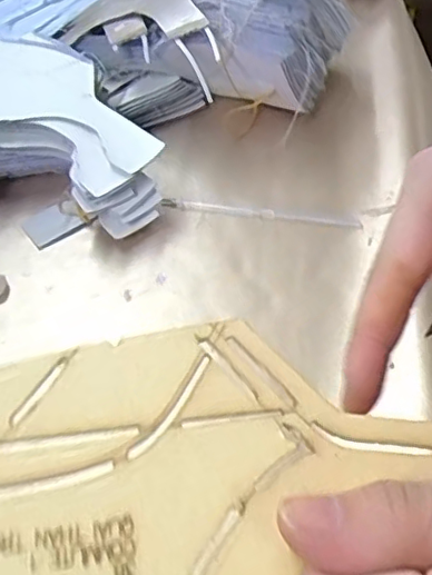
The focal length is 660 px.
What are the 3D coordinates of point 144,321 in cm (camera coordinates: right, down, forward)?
(-3.9, 1.8, 37.0)

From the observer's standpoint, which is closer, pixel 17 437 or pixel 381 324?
pixel 17 437

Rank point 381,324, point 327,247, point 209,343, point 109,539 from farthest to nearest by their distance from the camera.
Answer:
point 327,247
point 381,324
point 209,343
point 109,539

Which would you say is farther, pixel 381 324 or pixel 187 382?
pixel 381 324

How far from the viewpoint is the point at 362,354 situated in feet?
0.67

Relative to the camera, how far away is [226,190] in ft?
1.41

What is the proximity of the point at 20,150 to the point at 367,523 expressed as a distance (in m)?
0.34

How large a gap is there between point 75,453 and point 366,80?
1.280ft

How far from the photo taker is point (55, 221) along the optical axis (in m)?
0.42

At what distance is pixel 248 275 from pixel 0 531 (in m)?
0.25

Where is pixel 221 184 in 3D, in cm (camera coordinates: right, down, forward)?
(0.3, -6.9, 43.4)

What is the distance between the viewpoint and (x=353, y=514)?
145 mm

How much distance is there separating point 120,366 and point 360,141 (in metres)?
0.32

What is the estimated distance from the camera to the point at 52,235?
1.358ft

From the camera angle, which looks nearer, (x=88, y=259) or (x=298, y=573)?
(x=298, y=573)

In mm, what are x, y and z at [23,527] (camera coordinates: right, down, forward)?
(-41, 50, 150)

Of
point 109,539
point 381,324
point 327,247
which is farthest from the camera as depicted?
point 327,247

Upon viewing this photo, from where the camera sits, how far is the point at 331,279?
37.6 cm

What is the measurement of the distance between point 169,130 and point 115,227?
0.11m

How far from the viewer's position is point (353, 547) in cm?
14.2

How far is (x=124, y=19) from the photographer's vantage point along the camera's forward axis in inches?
17.27

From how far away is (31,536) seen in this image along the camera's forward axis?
0.491 ft
